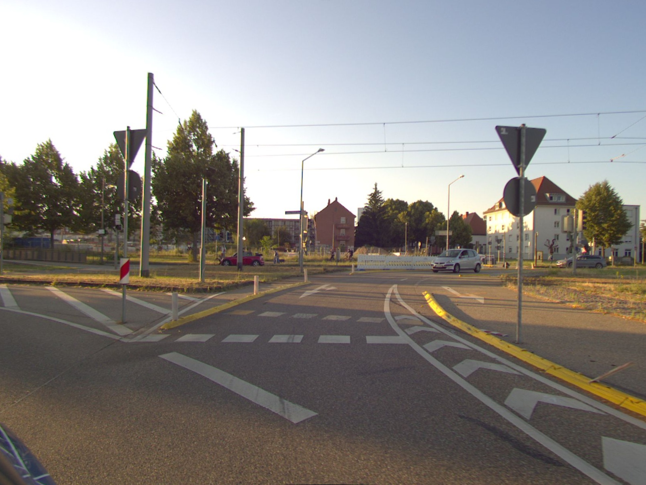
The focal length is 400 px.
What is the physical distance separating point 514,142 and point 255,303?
703 cm

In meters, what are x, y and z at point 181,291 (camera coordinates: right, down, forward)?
(-4.36, 1.47, 12.54)

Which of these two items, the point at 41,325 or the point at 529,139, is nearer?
the point at 529,139

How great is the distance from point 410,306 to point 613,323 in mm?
4090

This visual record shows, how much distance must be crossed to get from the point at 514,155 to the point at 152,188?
3661 centimetres

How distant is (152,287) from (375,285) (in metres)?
8.38

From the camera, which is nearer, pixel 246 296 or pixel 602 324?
pixel 602 324

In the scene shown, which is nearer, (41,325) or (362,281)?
(41,325)

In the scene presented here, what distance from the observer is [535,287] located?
14.6 meters

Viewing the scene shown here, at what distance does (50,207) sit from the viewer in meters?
44.8

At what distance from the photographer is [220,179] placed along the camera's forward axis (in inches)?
1587

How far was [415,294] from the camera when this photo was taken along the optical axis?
1258 centimetres

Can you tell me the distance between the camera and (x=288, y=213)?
78.3 ft

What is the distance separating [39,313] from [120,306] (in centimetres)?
164

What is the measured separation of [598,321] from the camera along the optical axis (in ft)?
25.2

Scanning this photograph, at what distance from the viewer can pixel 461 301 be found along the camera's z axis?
35.7 ft

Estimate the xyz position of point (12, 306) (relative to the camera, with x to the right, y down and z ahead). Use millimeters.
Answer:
(-7834, 1578, 10270)

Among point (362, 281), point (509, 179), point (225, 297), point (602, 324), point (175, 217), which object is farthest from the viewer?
point (175, 217)

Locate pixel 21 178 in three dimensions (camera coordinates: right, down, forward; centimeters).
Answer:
(-3376, -695, 4558)

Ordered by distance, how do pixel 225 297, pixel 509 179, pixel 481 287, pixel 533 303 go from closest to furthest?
pixel 509 179, pixel 533 303, pixel 225 297, pixel 481 287

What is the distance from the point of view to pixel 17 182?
150ft

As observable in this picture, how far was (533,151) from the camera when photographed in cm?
608

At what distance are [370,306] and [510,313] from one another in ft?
10.3
